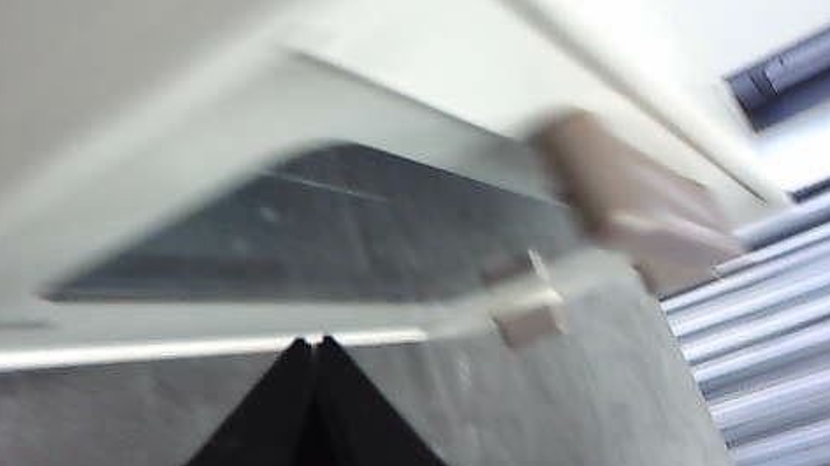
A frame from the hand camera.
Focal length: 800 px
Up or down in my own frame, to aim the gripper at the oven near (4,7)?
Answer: up
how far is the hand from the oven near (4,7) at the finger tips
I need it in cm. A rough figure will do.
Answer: 8
